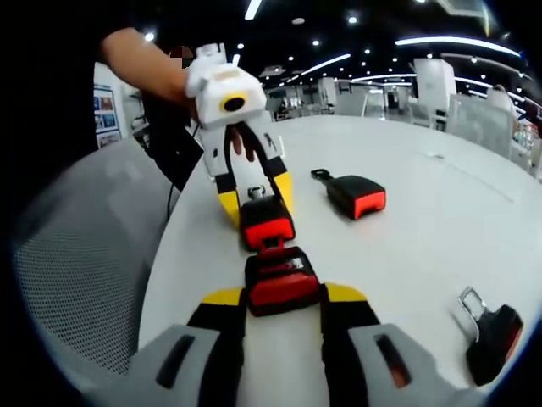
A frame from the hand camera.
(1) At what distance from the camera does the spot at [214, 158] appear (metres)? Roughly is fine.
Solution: around 0.19 m
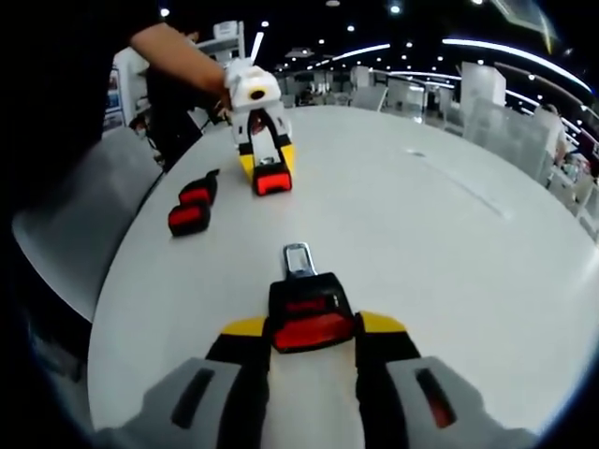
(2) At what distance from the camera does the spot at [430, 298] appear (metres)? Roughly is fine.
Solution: around 0.13 m
